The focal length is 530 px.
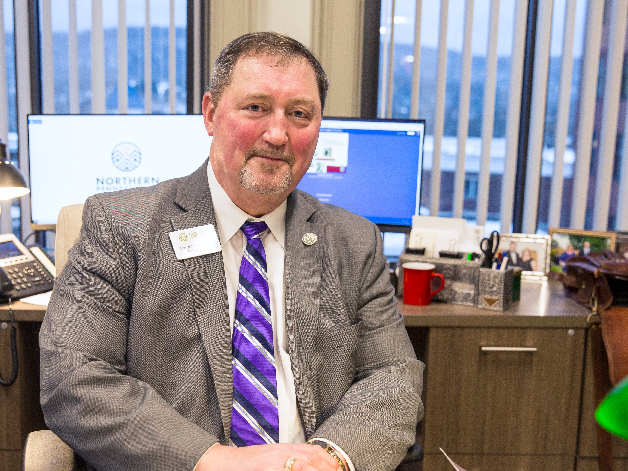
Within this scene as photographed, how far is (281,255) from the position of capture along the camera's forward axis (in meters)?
1.30

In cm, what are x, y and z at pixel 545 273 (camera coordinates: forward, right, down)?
(212, 93, 15)

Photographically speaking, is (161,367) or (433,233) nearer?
(161,367)

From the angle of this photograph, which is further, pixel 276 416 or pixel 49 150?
pixel 49 150

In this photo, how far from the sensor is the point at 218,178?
1.28 m

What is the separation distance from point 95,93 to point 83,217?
56.0 inches

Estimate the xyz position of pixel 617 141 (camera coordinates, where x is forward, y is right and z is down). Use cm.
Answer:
(250, 144, -45)

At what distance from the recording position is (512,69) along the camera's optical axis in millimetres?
2444

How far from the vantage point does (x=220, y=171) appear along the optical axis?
127 centimetres

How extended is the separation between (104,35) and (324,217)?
5.40 ft

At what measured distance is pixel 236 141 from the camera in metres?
1.20

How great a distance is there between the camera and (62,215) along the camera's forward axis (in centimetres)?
142

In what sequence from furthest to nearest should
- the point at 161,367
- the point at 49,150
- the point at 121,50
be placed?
the point at 121,50 → the point at 49,150 → the point at 161,367

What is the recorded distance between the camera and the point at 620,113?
8.15 ft

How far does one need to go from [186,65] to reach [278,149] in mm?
1492

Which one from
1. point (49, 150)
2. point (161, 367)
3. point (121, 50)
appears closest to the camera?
point (161, 367)

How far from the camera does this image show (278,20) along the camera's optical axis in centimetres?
232

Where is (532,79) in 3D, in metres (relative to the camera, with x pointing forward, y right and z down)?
(2.49, 1.03, -0.74)

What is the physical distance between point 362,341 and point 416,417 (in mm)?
215

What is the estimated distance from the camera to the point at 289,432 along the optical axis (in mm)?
1176

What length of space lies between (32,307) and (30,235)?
0.82 m

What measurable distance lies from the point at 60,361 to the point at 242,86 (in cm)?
68
